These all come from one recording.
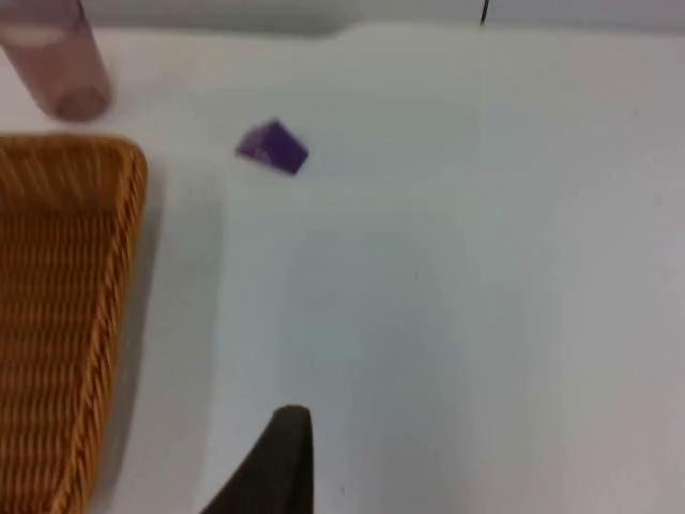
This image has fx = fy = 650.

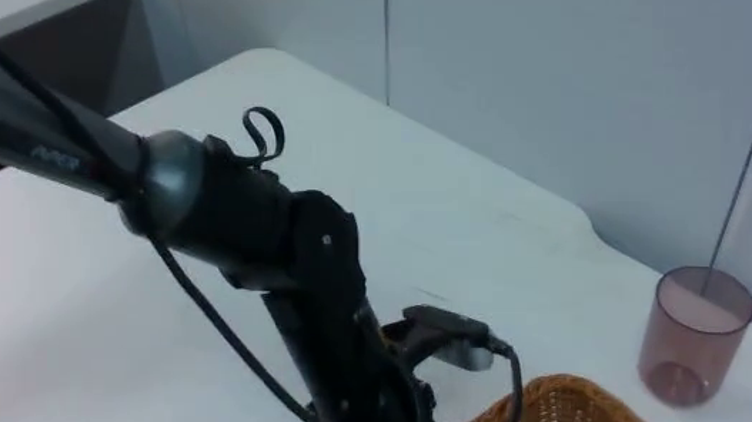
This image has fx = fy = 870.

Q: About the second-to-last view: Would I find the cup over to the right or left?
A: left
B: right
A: A: left
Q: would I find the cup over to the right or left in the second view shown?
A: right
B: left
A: A: right
